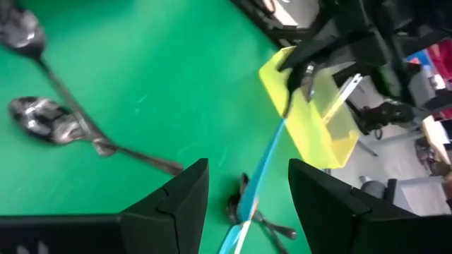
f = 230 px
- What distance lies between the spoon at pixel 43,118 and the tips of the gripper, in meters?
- 0.190 meters.
